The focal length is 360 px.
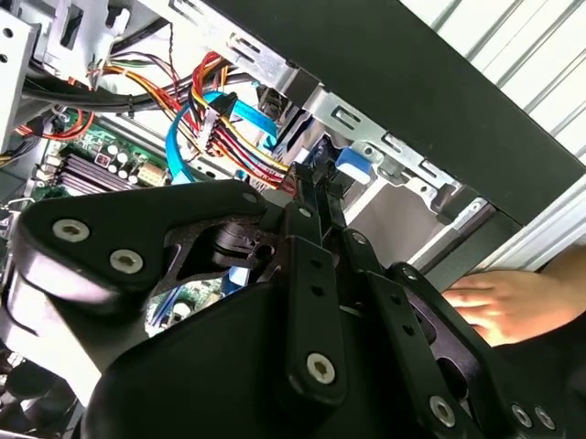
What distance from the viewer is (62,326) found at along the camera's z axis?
6.5 cm

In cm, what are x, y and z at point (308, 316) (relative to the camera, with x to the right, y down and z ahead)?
(0.3, 2.0, 7.3)

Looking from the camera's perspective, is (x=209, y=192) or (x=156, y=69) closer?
(x=209, y=192)

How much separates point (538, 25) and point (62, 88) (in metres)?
0.346

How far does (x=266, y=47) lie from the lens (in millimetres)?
130

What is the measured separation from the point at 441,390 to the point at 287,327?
0.033 metres

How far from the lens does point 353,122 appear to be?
14.7cm

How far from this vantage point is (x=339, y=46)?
5.04 inches

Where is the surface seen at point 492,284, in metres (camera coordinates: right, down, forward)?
(0.231, 0.078, 0.415)

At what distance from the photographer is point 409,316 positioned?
0.088 meters

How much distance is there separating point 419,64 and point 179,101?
0.526ft

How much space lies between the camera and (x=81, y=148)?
1.011 ft

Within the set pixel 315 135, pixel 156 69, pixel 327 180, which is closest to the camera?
pixel 327 180

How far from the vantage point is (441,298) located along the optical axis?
0.114 meters

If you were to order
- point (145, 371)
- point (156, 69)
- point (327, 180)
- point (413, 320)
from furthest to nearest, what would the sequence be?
point (156, 69)
point (327, 180)
point (413, 320)
point (145, 371)

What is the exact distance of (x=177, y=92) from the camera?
24.1 cm

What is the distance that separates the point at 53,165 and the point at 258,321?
0.295 m

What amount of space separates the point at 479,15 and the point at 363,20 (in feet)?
0.708

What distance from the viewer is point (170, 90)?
24.5 centimetres

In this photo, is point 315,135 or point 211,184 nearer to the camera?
point 211,184

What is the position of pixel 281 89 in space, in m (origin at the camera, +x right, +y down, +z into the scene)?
(-0.004, -0.050, 0.140)

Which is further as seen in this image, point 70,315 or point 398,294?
point 398,294

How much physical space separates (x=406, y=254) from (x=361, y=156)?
0.069m
